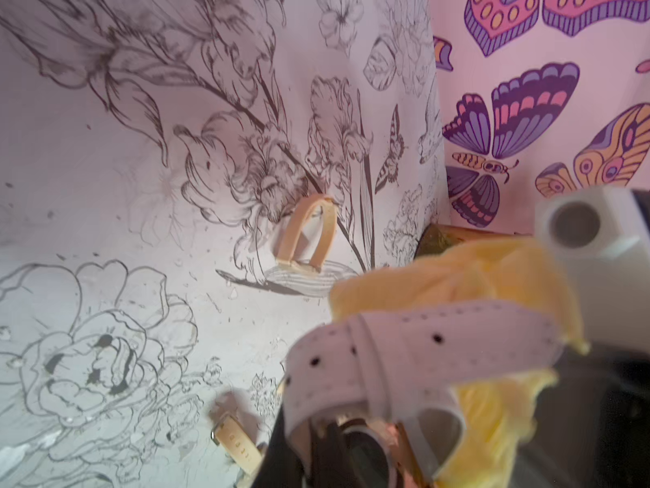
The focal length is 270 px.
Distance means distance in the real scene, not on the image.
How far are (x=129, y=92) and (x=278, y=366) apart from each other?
21.8cm

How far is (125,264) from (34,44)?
8.6 cm

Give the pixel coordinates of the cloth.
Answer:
[492,271]

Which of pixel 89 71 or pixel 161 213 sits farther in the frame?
pixel 161 213

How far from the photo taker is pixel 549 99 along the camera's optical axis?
0.395 meters

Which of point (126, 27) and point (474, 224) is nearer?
point (126, 27)

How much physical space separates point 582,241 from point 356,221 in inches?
7.40

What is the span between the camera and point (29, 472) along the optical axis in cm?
11.6

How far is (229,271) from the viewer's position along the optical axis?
18.0 cm

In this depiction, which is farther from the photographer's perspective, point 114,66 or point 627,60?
point 627,60

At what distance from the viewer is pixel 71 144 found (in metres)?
0.103

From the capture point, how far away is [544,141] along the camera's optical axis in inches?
17.64

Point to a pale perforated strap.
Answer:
[417, 338]

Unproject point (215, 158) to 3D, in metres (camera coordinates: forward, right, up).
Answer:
(0.155, -0.064, 0.047)

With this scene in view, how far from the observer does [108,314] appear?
0.419ft

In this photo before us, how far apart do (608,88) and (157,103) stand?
505mm

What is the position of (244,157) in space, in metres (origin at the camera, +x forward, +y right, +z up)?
(0.171, -0.052, 0.052)

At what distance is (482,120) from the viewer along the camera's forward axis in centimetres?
46.0

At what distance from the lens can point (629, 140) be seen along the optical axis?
0.400m
